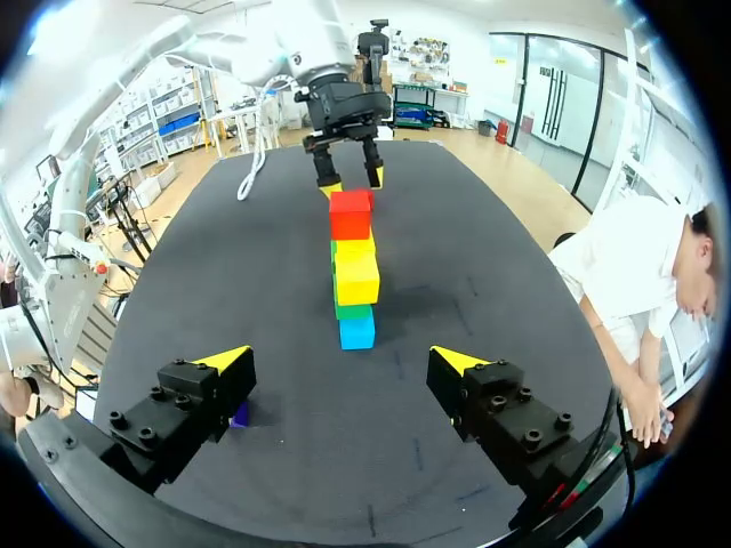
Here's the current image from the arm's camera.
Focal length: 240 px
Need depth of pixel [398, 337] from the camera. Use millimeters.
It's roughly 228 mm from the lens.
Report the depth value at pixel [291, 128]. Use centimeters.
About 334.5 cm.
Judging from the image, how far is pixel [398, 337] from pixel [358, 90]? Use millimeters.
~320 mm
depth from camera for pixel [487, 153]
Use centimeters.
It's 272.1 cm away.
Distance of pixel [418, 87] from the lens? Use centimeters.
I'd say 293.3 cm.
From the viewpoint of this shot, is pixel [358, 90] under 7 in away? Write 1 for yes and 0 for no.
0
